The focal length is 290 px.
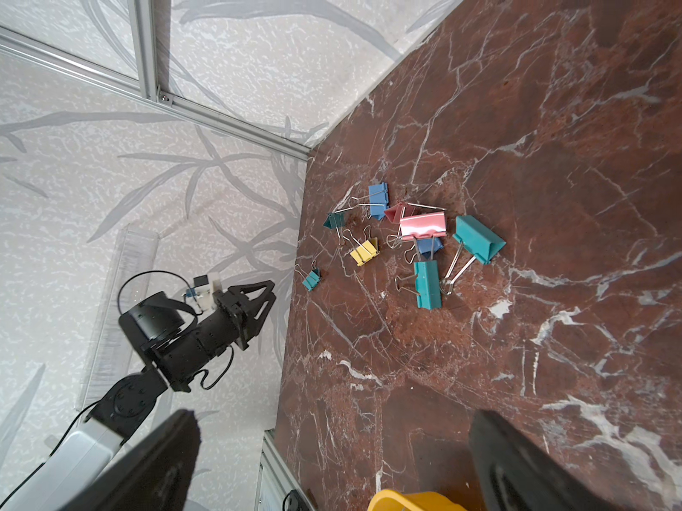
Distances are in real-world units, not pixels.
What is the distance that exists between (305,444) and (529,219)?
0.53m

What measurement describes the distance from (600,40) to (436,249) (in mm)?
212

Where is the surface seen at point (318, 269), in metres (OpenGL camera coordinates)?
(-0.049, -0.028, -0.612)

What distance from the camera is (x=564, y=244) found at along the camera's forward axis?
0.24 meters

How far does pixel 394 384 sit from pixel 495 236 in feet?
0.70

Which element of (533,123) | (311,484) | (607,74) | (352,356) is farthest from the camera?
(311,484)

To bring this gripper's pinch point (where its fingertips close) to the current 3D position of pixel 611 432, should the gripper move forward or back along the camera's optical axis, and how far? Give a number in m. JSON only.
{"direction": "forward", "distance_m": 0.103}

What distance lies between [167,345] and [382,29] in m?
0.57

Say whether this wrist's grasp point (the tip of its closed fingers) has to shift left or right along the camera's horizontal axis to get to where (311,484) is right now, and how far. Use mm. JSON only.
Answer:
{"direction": "left", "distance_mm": 50}

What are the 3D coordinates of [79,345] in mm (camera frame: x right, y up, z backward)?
(-542, -175, -576)

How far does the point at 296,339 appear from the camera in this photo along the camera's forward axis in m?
0.67

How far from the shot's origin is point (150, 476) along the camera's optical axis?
0.07 meters

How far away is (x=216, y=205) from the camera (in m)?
0.73

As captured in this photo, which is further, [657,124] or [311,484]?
[311,484]

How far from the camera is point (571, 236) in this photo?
0.773 feet

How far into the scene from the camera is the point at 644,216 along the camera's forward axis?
202 millimetres

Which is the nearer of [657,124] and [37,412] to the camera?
[657,124]

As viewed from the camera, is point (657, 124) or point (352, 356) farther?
point (352, 356)

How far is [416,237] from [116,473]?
32.5 cm

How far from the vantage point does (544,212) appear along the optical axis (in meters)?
0.26

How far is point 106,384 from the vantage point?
0.57m

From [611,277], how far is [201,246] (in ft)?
2.41

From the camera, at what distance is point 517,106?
0.962 ft

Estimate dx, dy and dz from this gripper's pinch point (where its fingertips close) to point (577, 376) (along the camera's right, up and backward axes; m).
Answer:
(0.178, -0.032, -0.123)

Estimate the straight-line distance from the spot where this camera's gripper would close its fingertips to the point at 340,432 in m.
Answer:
0.42

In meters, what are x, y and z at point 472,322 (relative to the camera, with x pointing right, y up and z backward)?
(0.134, -0.064, -0.297)

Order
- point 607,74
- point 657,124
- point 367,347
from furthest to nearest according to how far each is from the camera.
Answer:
point 367,347
point 607,74
point 657,124
